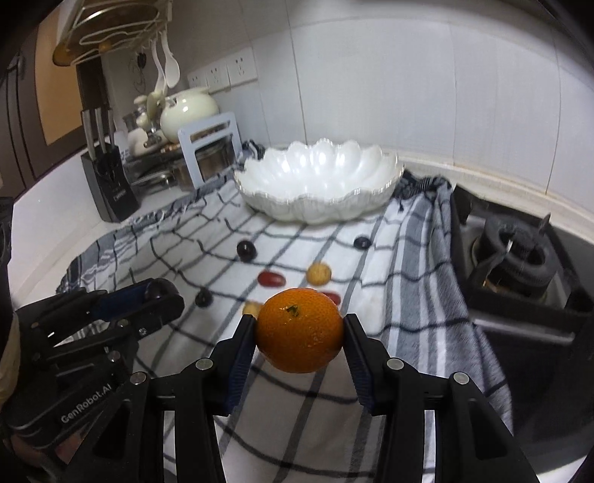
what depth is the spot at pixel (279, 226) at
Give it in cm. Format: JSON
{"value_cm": 35.2}
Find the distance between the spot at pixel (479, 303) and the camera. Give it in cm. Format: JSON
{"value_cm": 15.3}
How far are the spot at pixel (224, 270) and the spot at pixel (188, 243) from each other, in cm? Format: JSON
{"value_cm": 11.3}
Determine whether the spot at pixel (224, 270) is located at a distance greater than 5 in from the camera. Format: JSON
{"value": true}
